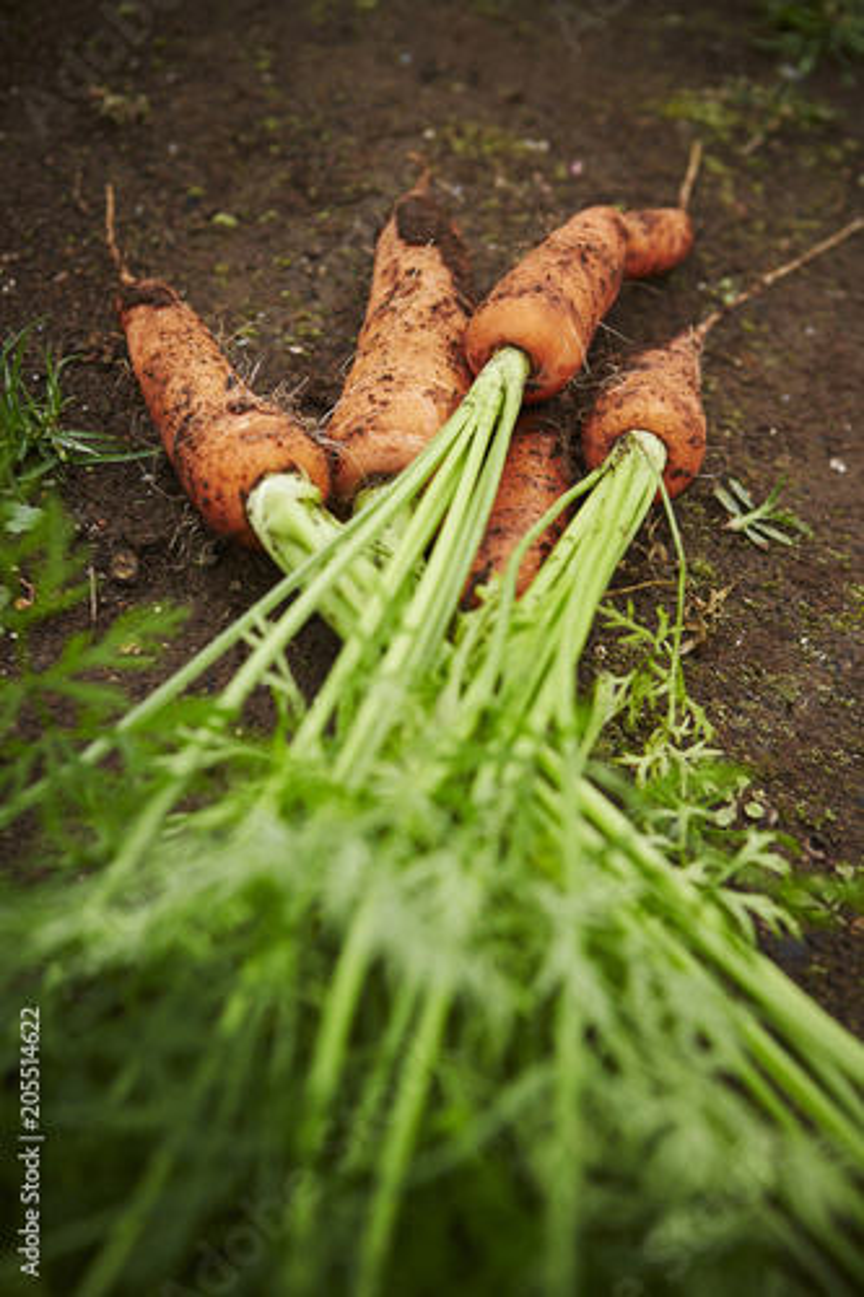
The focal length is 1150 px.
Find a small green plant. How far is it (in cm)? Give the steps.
Pixel: (758, 514)
Edge pixels: (714, 491), (808, 535)
Apparent span = sqrt((808 - 714)^2 + (535 - 491)^2) = 104 px
Real span ≈ 4.1 cm
Depth = focal length * real span / apparent span = 1150 * 4.1 / 104 = 45.3 cm
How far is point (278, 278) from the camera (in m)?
0.490
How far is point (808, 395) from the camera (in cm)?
49.6
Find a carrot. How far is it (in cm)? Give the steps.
Pixel: (208, 408)
Edge pixels: (110, 190), (260, 548)
Apparent span = sqrt((260 - 110)^2 + (548 - 190)^2) = 388 px
Real span ≈ 13.5 cm
Depth = focal length * real span / apparent span = 1150 * 13.5 / 388 = 40.0 cm
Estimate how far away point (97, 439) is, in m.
0.431
